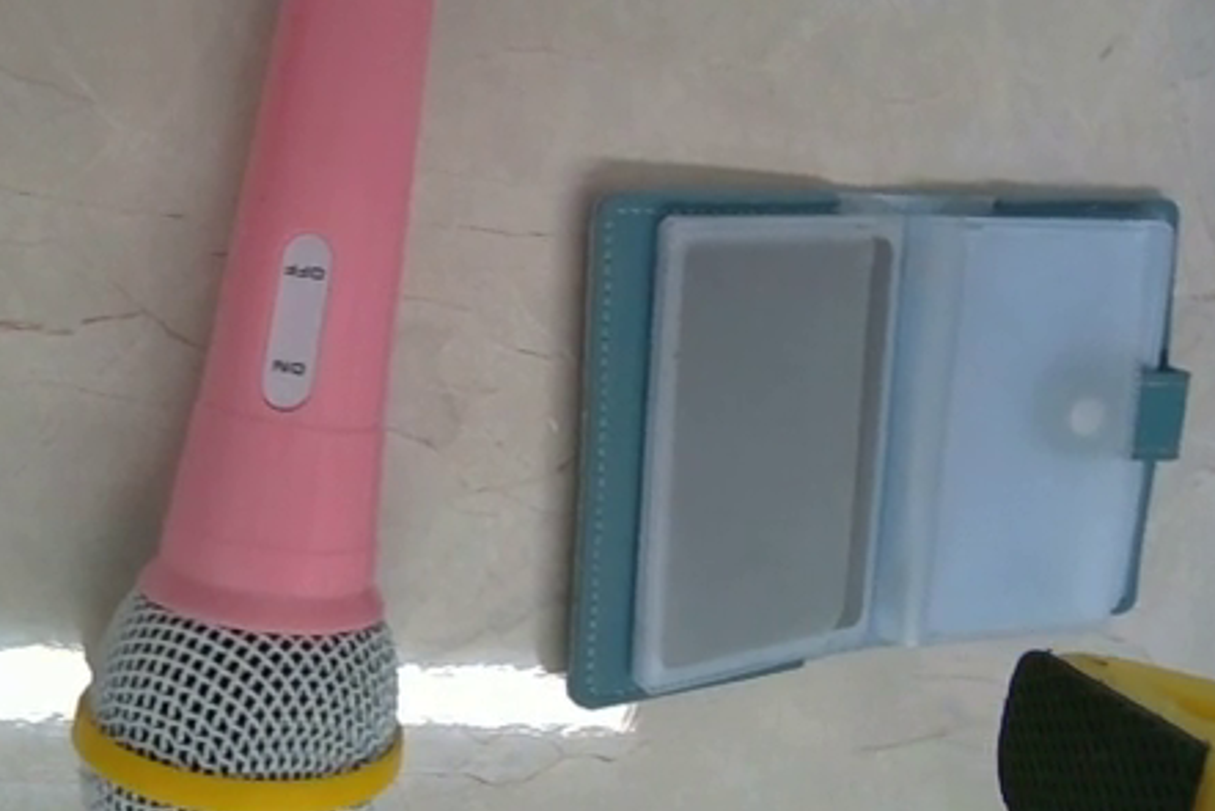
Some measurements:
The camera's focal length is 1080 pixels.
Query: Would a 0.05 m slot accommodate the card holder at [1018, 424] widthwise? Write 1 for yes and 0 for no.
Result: 0
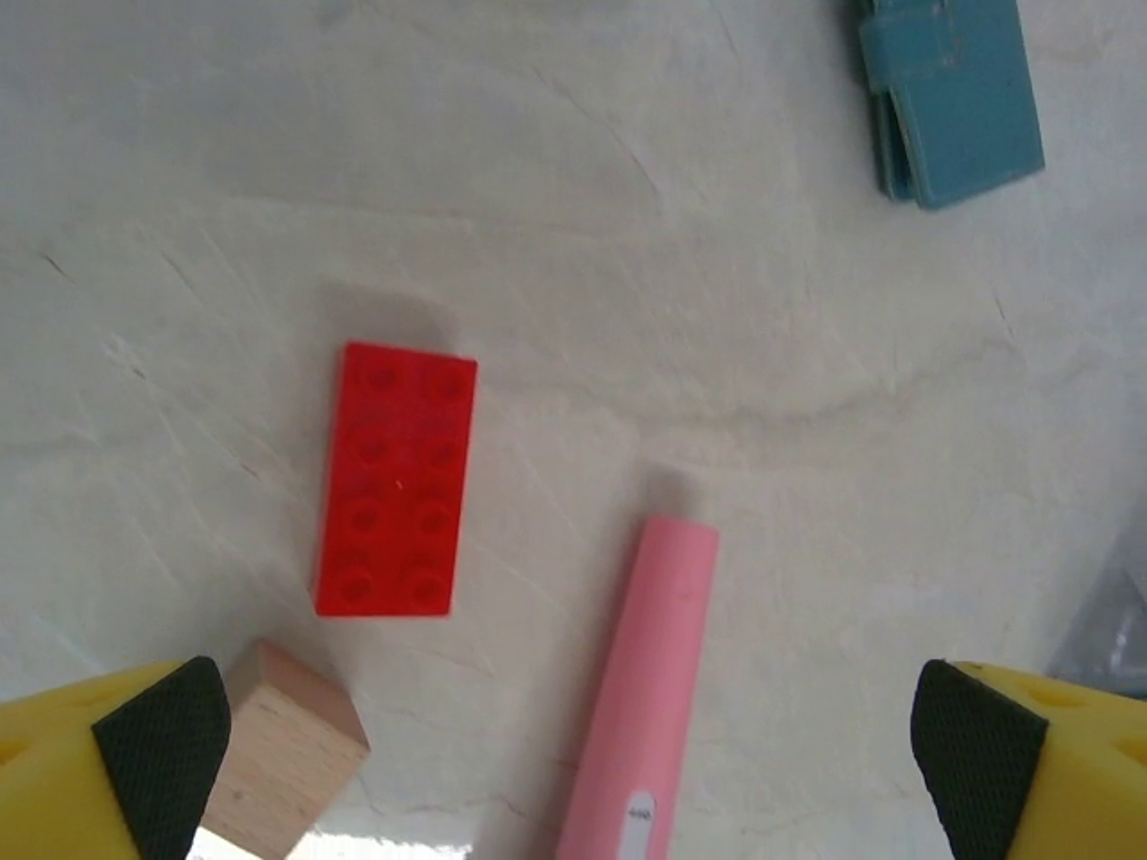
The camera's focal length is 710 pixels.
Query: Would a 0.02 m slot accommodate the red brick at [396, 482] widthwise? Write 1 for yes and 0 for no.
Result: 0
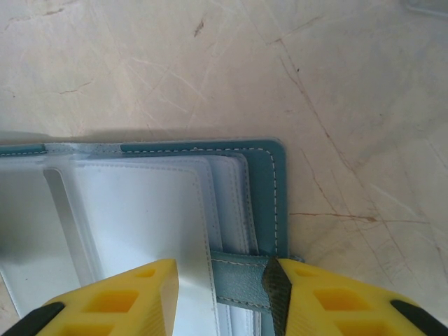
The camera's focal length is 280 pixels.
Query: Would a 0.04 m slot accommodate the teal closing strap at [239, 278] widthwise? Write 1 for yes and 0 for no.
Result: 1
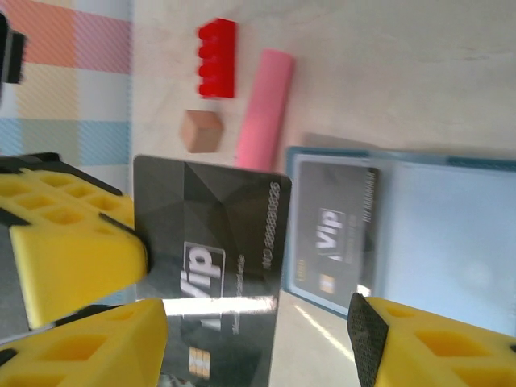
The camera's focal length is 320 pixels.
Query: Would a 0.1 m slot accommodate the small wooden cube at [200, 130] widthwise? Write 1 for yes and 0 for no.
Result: 1
